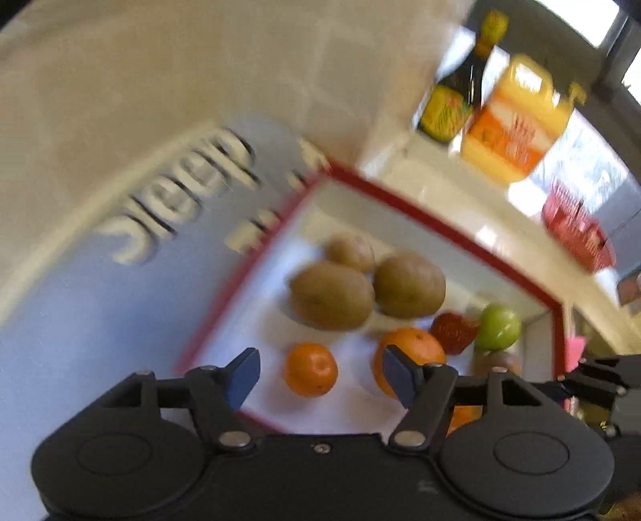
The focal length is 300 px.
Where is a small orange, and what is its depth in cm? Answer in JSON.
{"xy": [311, 369], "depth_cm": 18.7}
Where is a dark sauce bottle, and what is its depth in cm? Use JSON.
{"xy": [457, 92], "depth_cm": 37.3}
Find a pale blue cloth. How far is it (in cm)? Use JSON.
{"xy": [80, 321], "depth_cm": 18.4}
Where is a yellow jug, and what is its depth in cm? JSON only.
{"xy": [517, 120], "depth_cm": 35.5}
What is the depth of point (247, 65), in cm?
26.0
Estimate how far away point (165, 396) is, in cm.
8.3
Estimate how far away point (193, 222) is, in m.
0.261
